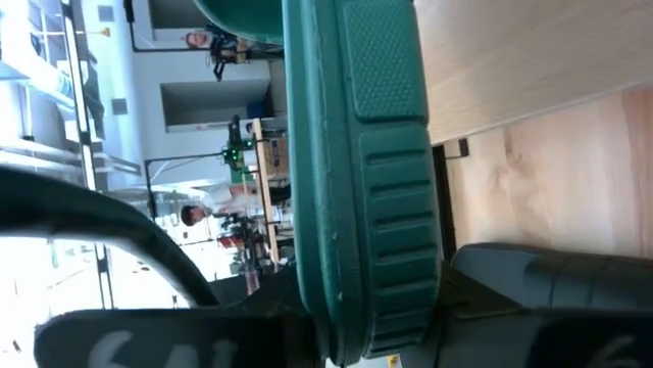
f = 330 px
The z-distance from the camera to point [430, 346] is 6.3 centimetres.
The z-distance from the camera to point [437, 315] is 6.0 centimetres.
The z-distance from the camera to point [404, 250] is 6.1 centimetres.
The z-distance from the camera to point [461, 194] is 39.5 centimetres.
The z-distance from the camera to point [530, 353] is 3.7 centimetres.
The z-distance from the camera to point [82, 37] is 343.1 centimetres.
